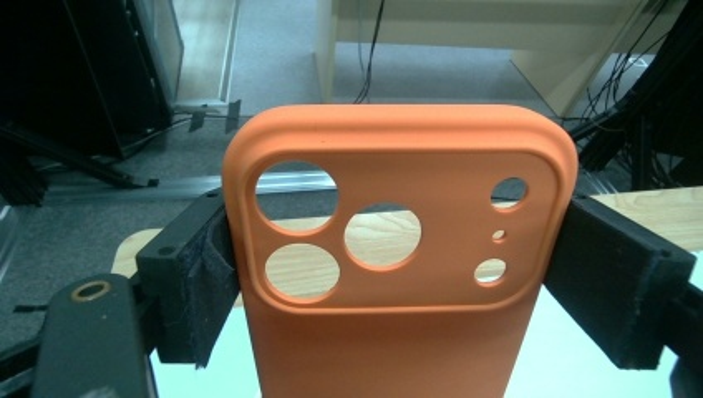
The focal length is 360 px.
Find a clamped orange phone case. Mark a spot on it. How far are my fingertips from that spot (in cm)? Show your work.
Where the fingertips would meet: pixel (383, 205), depth: about 11.2 cm
Clamped orange phone case: pixel (412, 332), depth: about 8.5 cm
Forward = object depth - fingertip depth = 8.5 - 11.2 = -2.7 cm
Right of the fingertips: about 0.4 cm
Down from the fingertips: about 2.9 cm
Total distance = sqrt(forward^2 + right^2 + down^2) = sqrt((-2.7)^2 + 0.4^2 + 2.9^2) = 4.0 cm
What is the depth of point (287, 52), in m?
1.858
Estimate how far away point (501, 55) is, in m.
2.105
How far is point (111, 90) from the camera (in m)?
1.167
